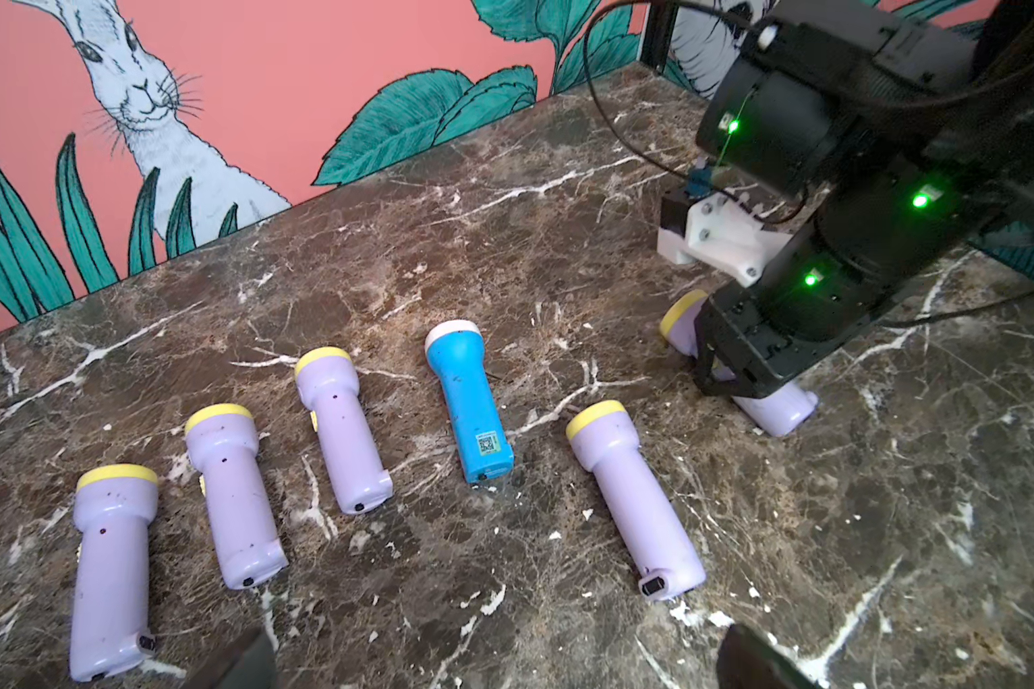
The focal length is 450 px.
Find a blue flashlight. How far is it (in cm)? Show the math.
Pixel: (456, 346)
Endpoints: (446, 321), (496, 477)
Apparent size = √((496 − 446)² + (477 − 321)²) = 164 px
Physical size ≈ 12.0 cm
Distance = focal length × physical size / apparent size = 450 × 12.0 / 164 = 32.9 cm
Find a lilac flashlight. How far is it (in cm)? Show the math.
Pixel: (599, 431)
Endpoints: (611, 512), (661, 488)
Apparent size = √((661 − 611)² + (512 − 488)²) = 55 px
Physical size ≈ 3.5 cm
Distance = focal length × physical size / apparent size = 450 × 3.5 / 55 = 28.6 cm
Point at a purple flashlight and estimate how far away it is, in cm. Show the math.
Pixel: (222, 439)
Endpoints: (212, 405), (261, 582)
Apparent size = √((261 − 212)² + (582 − 405)²) = 184 px
Physical size ≈ 12.5 cm
Distance = focal length × physical size / apparent size = 450 × 12.5 / 184 = 30.6 cm
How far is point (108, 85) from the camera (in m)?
0.401
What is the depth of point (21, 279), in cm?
45.0
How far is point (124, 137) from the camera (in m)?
0.428
